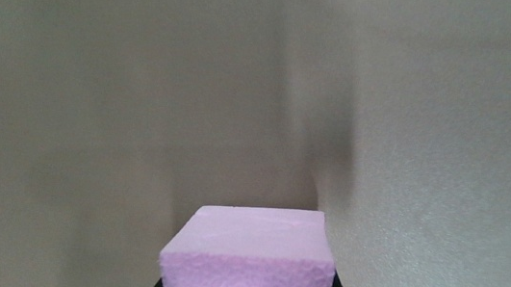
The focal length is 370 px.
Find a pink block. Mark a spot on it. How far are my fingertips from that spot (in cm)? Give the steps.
Where the fingertips would meet: at (252, 270), depth ≈ 16.4 cm
Pink block: at (248, 273), depth ≈ 12.3 cm
Forward = object depth - fingertip depth = 12.3 - 16.4 = -4.1 cm
Right of the fingertips ≈ 0.1 cm
Down from the fingertips ≈ -1.4 cm
Straight-line distance = sqrt(forward^2 + right^2 + down^2) = sqrt((-4.1)^2 + 0.1^2 + (-1.4)^2) = 4.3 cm
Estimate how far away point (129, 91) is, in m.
0.199
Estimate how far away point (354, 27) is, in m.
0.184
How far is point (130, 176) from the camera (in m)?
0.201
